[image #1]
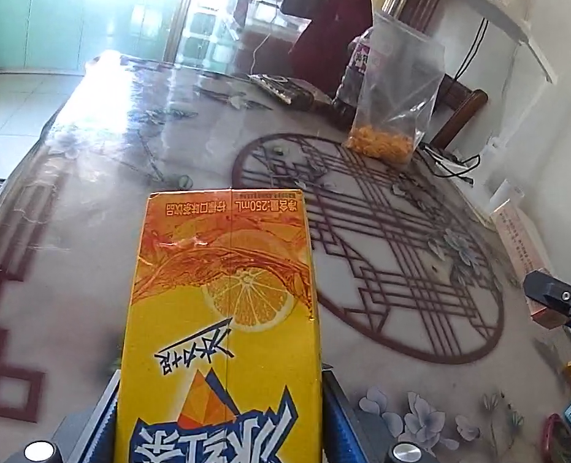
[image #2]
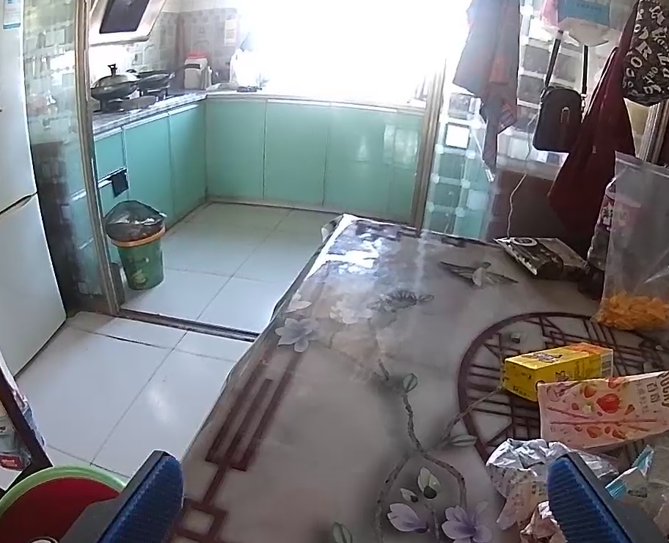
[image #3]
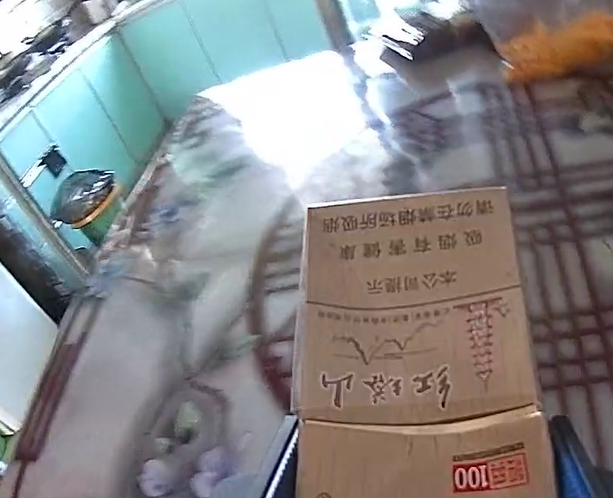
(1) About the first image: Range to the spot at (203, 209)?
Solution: 124mm
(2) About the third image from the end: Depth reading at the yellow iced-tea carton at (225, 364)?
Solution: 95mm
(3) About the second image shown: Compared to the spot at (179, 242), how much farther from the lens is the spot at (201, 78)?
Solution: 434mm
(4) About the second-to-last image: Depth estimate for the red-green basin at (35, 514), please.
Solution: 388mm
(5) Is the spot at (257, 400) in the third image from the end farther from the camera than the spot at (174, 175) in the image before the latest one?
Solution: no
